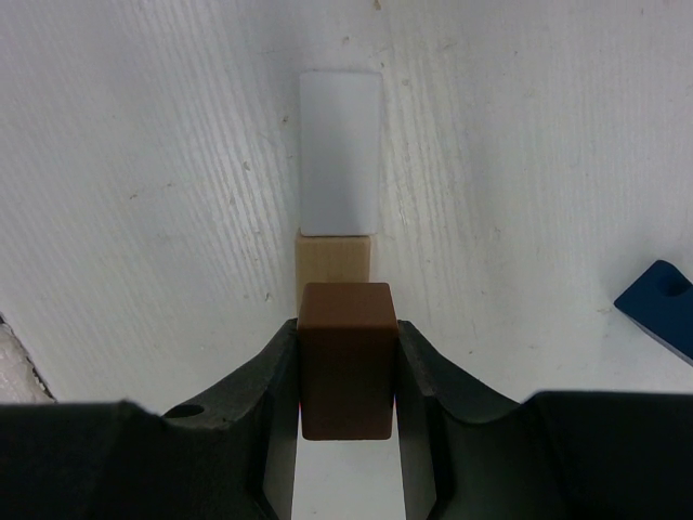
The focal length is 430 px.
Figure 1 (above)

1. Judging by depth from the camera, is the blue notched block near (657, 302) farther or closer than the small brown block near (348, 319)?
Farther.
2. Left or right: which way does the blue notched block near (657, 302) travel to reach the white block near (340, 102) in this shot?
Left.
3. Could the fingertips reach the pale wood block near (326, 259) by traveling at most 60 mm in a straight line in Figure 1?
Yes.
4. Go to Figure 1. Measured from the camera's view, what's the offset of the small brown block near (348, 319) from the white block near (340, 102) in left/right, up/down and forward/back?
Right 3 mm, down 77 mm, back 33 mm.
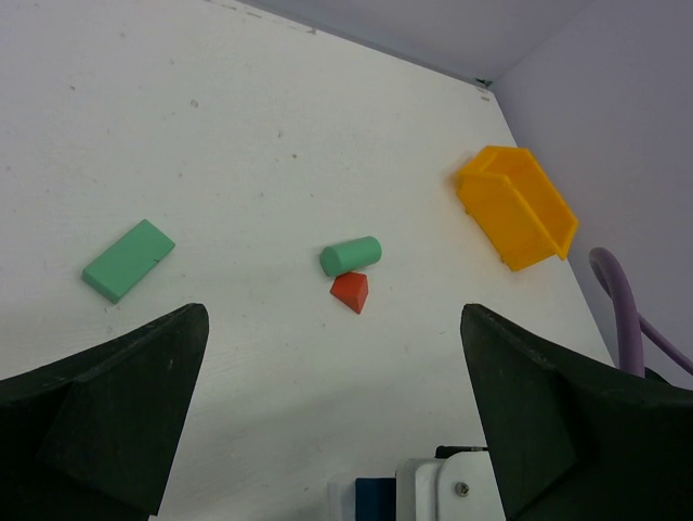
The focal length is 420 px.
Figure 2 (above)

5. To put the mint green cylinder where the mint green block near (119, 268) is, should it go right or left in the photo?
Left.
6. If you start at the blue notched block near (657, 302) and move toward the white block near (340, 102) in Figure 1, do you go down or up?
Up.
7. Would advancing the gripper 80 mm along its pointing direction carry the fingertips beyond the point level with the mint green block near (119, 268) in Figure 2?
No.
